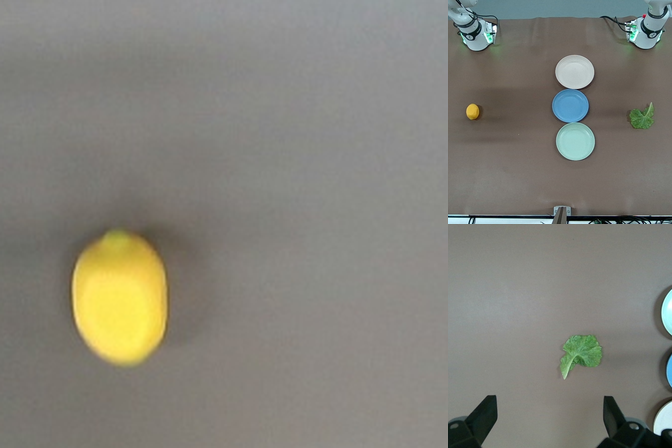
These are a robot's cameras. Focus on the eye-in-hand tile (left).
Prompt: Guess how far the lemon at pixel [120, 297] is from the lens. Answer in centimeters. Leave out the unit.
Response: 48.7

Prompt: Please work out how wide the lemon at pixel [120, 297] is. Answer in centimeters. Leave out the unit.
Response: 6.4

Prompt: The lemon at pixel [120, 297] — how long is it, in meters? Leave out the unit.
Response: 0.090

